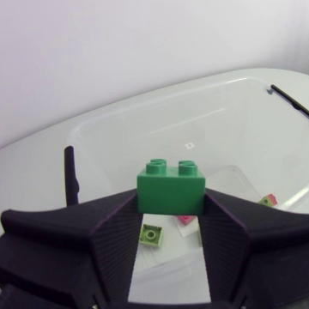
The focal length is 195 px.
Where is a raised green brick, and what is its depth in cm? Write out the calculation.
Position in the image: (171, 186)
Opposite edges: (136, 186), (205, 188)
Apparent size = sqrt((205 - 136)^2 + (188 - 186)^2) = 69 px
Actual size ≈ 3.4 cm
Distance = focal length * actual size / apparent size = 195 * 3.4 / 69 = 9.6 cm
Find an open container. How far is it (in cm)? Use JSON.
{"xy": [247, 111], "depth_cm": 29.8}
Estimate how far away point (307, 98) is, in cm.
53.8
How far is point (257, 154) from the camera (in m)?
0.329
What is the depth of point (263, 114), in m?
0.276
